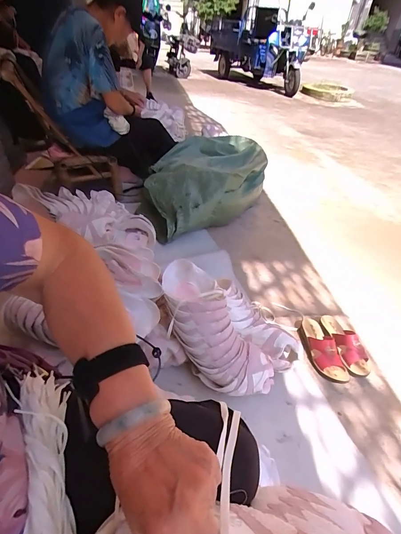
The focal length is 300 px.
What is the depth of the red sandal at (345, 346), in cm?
100.0
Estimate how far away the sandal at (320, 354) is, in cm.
97.2
